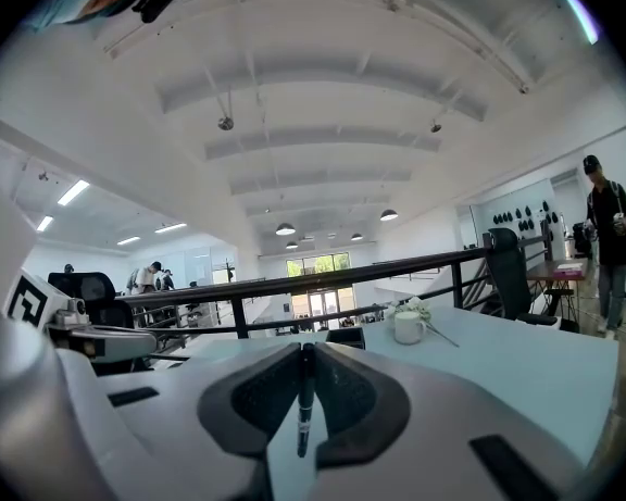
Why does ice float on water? Ice is less dense than liquid water.
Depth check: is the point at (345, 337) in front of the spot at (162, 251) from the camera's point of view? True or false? true
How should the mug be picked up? By its handle, keeping it upright.
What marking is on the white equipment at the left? A black square with a white symbol.
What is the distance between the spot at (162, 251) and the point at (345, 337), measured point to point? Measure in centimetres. 644 centimeters
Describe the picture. A gripper holds a slim dark object over a pale table with a white mug and a flower, in a large white room with railings and a few people.
